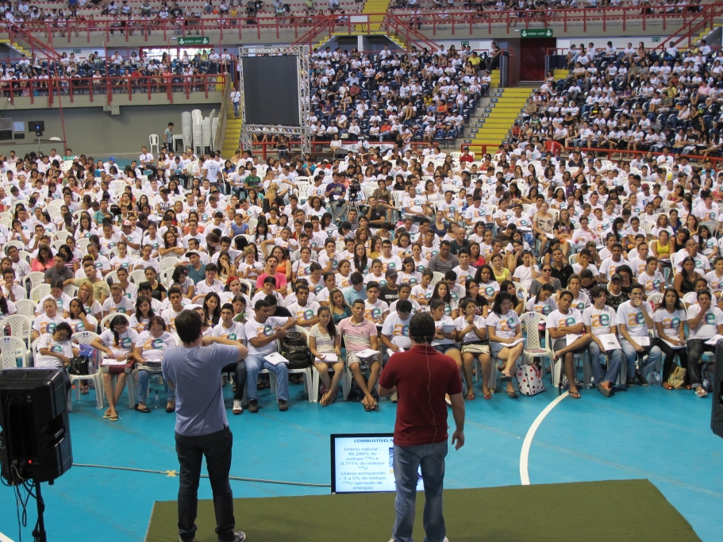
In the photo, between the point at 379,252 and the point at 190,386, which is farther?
the point at 379,252

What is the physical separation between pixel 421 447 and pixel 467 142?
82.8ft

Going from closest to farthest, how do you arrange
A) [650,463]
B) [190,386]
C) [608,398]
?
1. [190,386]
2. [650,463]
3. [608,398]

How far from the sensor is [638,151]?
76.6 ft

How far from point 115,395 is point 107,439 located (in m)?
0.81

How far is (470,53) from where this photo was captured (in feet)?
108

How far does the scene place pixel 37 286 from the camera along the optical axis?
12.1 meters

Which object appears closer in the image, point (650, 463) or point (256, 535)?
point (256, 535)

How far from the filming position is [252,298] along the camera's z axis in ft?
36.0

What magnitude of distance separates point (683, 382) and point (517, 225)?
623cm

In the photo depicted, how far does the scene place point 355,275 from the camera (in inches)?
444

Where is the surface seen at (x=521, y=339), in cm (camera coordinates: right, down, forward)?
(197, 84, 1040)

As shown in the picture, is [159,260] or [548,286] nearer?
[548,286]

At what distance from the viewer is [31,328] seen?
1077cm

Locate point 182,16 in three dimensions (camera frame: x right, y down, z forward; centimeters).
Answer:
(-840, -1193, 3943)

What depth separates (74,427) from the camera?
931cm

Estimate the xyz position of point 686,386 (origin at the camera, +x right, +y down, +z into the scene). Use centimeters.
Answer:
(398, 141, 1036)

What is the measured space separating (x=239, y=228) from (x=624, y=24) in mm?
23994

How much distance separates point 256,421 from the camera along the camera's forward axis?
9.49 meters

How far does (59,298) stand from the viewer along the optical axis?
1124cm

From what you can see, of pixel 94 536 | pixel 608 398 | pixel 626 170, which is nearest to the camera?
pixel 94 536

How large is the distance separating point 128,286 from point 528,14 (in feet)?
89.8

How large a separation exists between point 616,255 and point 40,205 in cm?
1105
